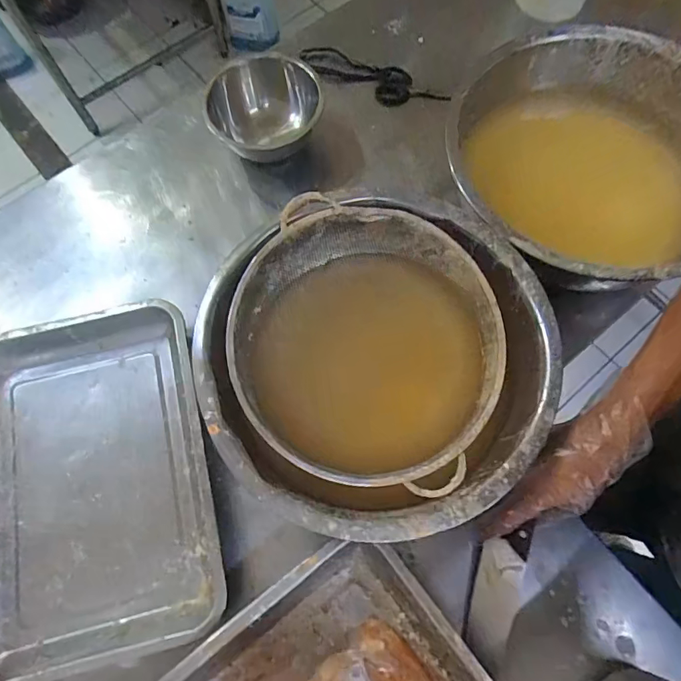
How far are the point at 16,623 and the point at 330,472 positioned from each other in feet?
1.318

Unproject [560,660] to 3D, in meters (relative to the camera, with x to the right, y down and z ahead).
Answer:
(0.241, 0.350, 0.526)

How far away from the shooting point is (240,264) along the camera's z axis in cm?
54.7

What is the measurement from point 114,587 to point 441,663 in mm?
383

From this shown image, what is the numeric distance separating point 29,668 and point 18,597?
9.0 cm

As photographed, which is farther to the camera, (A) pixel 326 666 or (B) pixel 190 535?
(B) pixel 190 535

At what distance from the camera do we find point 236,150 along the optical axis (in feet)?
2.369

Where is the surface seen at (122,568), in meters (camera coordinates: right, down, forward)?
(-0.259, 0.271, 0.574)

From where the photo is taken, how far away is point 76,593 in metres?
0.563

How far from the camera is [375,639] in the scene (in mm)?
521

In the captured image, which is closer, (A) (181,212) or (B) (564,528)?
(B) (564,528)

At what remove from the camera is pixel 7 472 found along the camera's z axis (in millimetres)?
622

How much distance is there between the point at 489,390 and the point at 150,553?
1.466 ft

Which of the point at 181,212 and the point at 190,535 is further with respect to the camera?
the point at 181,212

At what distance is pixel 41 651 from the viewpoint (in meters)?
0.533

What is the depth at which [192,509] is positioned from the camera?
594 millimetres

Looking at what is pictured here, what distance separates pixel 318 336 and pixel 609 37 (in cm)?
57.2

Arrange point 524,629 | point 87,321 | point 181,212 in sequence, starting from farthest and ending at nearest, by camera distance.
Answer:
point 181,212 → point 87,321 → point 524,629

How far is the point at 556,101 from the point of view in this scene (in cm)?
71.6

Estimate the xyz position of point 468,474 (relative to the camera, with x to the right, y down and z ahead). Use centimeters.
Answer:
(13.5, 14.1, 50.8)

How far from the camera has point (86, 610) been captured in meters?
0.556

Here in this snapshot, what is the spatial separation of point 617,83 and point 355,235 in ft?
1.557

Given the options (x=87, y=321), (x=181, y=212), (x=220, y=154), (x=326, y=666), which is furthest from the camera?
(x=181, y=212)
